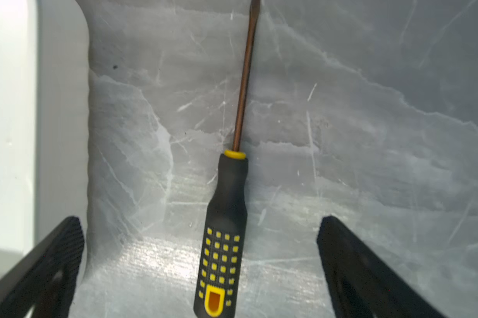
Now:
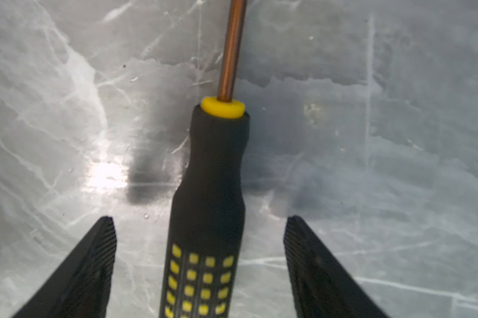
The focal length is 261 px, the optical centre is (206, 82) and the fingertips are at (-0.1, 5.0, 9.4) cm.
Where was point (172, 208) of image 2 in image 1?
[206, 216]
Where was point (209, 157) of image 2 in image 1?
[227, 181]
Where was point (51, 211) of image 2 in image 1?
[134, 220]
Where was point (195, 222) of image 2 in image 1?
[221, 213]
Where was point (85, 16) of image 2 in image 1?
[168, 108]
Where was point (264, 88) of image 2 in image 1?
[257, 147]
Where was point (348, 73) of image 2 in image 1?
[299, 140]
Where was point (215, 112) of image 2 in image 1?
[231, 156]
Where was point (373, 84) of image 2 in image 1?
[314, 146]
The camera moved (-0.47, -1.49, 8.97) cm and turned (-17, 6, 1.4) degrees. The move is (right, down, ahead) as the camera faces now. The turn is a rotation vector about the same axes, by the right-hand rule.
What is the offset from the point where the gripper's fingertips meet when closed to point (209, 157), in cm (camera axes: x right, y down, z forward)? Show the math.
Match in image 1: (227, 181)
Lens distortion: small, but non-square pixels can throw off triangulation
Depth ≈ 8.2 cm
Right of the camera ≈ 0.1 cm
Down from the camera ≈ 2.2 cm
Offset = (right, down, depth) - fingertips = (0.1, 2.2, 8.2) - (-0.1, 5.0, 9.4) = (0.2, -2.8, -1.2) cm
Would closing now pinch that exact spot? no
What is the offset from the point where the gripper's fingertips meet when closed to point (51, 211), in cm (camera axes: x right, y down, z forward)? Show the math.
Match in image 1: (134, 220)
Lens distortion: small
Without the rotation = (134, 220) rotated by (17, -6, -1.4) degrees = (115, 137)
Parallax in y = 137 - 211 = -74 px
Pixels from centre = 137 - 82 = 55 px
Depth = (focal length * move down - pixels from centre * move ahead) / parallax = (261 * (-1.49) - 55 * 8.97) / (-74) = (-388.89 - 493.35) / (-74) = -882.24 / (-74) = 11.9 cm
Right of the camera ≈ -7.1 cm
Down from the camera ≈ 5.5 cm
Offset = (right, down, depth) - fingertips = (-7.1, 5.5, 11.9) - (-0.1, 5.0, 9.4) = (-7.0, 0.5, 2.5) cm
Would closing now pinch that exact spot? no
